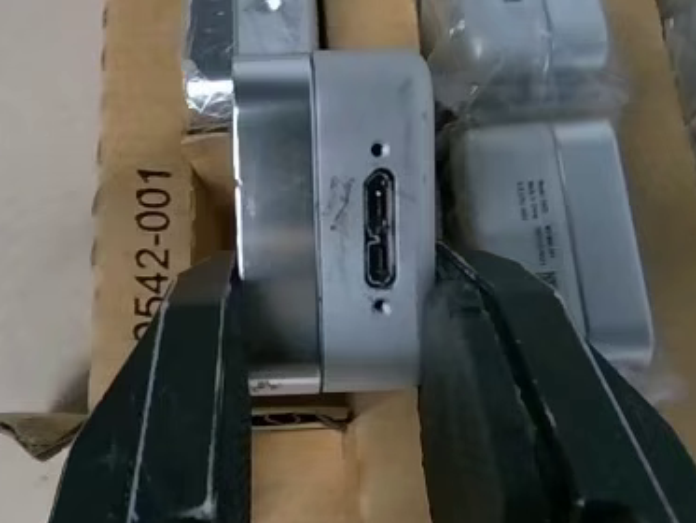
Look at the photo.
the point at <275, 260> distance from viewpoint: 8.7 cm
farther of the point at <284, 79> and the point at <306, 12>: The point at <306, 12>
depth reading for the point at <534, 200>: 10.6 cm
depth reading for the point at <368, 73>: 8.9 cm
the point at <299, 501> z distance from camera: 10.0 cm
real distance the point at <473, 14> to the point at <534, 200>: 3.0 cm
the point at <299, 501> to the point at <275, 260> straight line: 3.5 cm
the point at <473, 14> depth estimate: 11.2 cm
